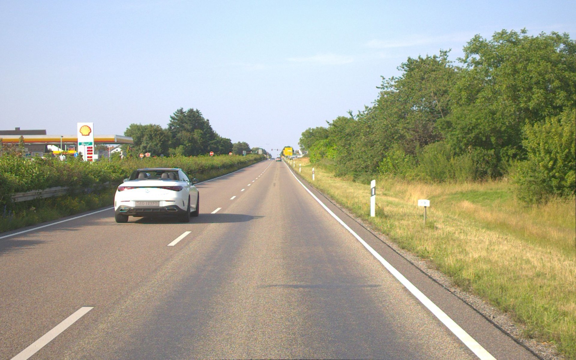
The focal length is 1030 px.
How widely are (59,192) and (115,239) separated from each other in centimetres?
1080

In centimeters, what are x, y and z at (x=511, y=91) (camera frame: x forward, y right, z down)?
(6978, 1533, -568)

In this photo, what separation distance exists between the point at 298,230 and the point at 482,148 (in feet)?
150

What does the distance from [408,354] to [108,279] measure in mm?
6067

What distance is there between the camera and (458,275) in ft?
46.2

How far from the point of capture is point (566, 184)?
40257 millimetres

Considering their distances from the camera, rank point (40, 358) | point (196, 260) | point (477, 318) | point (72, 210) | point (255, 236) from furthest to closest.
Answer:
1. point (72, 210)
2. point (255, 236)
3. point (196, 260)
4. point (477, 318)
5. point (40, 358)

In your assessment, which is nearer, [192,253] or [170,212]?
[192,253]

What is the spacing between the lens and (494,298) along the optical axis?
11.8 m

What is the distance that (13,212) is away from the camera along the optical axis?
23158 mm

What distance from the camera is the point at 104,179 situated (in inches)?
1373

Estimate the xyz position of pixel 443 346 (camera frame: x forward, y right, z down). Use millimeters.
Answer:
(8590, 1315, 1410)

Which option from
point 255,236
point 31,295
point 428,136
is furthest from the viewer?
point 428,136

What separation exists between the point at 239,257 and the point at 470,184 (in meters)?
45.5

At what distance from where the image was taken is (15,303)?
1117 cm

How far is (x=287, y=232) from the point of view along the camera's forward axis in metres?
22.4

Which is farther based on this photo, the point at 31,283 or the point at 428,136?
the point at 428,136

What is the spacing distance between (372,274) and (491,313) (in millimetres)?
3243

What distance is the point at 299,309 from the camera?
1070 centimetres

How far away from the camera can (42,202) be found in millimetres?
28577

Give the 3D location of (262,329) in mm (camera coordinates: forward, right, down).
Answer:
(9497, -214, 1407)

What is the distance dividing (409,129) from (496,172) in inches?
457

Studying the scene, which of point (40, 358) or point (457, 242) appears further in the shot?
point (457, 242)
